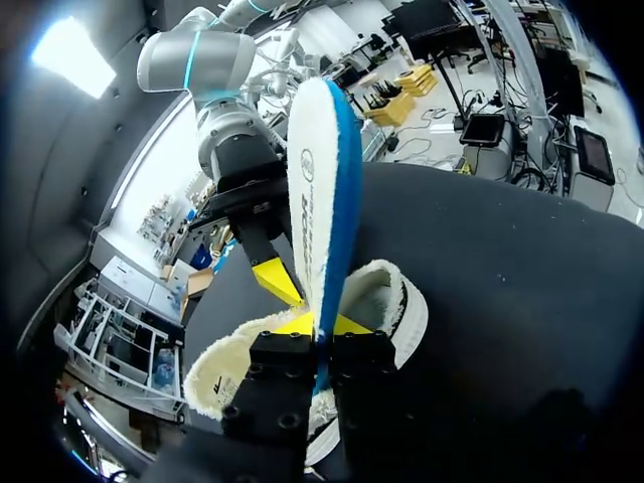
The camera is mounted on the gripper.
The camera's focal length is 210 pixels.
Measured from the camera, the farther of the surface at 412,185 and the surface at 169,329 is the surface at 169,329.
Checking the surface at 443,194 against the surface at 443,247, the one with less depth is the surface at 443,247.
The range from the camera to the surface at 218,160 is 0.17 m.
